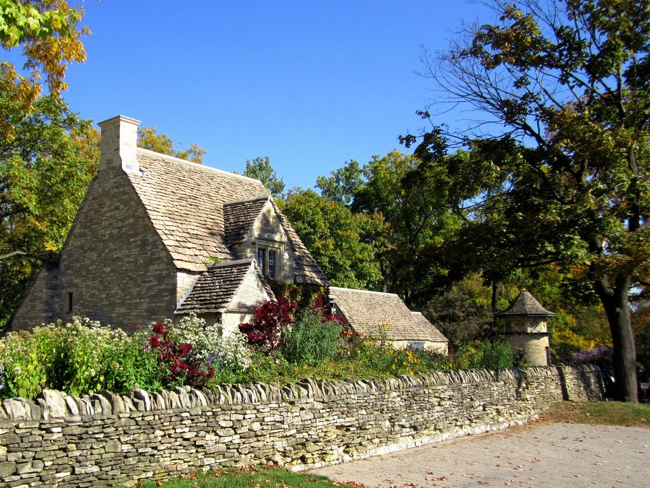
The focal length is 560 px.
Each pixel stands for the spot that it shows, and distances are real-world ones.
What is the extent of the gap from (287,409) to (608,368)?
2219cm

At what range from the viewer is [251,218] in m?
20.7

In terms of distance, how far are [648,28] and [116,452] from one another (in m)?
21.0

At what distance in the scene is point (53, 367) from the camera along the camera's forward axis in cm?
936

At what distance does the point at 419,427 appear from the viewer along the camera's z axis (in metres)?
14.4

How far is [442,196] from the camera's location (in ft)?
70.7

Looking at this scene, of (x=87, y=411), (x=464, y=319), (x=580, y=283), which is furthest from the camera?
(x=464, y=319)

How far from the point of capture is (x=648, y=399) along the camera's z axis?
25.6m

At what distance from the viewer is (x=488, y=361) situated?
19.5 m

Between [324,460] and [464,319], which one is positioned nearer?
[324,460]

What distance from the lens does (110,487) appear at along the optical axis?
8078 millimetres

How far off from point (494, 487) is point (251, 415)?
178 inches

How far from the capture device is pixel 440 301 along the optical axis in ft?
138

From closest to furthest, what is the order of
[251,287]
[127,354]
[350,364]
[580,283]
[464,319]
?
[127,354]
[350,364]
[251,287]
[580,283]
[464,319]

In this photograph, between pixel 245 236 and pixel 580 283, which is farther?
pixel 580 283

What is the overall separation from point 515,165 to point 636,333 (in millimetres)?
21106

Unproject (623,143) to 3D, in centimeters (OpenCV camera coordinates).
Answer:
(937, -316, 1769)

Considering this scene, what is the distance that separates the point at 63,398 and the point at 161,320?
10.0 metres

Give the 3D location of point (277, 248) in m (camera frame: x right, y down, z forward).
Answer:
(-1.82, 0.16, 21.34)

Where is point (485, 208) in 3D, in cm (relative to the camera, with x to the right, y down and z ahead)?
(638, -140, 2230)

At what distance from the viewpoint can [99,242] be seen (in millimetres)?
20000

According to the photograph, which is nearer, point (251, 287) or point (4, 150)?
point (251, 287)

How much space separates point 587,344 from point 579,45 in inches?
1199
